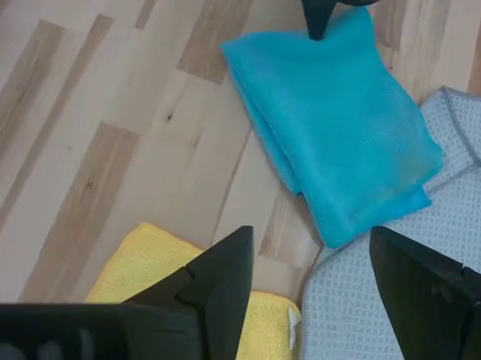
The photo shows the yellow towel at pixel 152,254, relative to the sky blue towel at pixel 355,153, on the left.
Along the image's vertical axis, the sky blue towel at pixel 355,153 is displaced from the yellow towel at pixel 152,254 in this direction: up.
